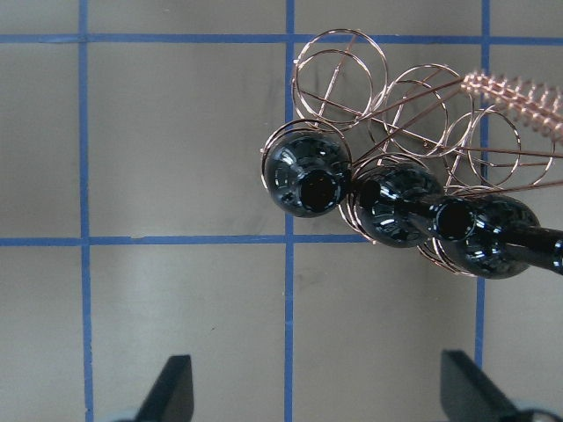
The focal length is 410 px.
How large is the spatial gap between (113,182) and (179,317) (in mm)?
180

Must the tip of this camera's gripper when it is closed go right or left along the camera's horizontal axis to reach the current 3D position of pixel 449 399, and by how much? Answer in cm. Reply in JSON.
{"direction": "right", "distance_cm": 4.4}

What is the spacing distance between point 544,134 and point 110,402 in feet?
1.732

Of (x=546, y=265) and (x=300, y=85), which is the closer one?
(x=546, y=265)

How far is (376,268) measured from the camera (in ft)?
1.622

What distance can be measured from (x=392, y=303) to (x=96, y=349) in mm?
363

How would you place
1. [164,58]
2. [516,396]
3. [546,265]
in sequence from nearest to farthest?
[546,265], [164,58], [516,396]

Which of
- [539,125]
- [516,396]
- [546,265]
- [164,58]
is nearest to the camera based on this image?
[539,125]

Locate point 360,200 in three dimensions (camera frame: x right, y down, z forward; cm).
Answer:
(6.4, -0.9, 34.2)

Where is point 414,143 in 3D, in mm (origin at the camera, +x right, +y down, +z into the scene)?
(156, -80, 486)

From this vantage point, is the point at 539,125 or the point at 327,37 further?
the point at 327,37

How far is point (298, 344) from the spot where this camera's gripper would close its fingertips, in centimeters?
35.4

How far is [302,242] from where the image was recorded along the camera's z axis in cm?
49.0

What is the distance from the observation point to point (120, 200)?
48.3 cm

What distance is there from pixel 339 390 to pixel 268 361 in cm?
9.5

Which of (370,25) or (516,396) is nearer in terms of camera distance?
(370,25)

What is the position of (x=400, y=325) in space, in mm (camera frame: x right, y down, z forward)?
(143, 140, 499)

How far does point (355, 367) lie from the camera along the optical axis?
0.501 m

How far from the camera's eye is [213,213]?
48.6 centimetres

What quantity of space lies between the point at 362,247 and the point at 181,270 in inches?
8.62

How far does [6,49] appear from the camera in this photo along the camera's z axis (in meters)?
0.469

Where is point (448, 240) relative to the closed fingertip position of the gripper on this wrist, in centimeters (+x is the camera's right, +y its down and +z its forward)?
(8.6, -4.0, 8.2)

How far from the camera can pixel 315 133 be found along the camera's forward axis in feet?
1.107

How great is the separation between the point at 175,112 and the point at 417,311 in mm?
375

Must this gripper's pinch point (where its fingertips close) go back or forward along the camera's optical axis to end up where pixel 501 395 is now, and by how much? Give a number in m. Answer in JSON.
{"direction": "back", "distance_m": 0.047}

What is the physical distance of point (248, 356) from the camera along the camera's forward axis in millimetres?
498

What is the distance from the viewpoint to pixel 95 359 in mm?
494
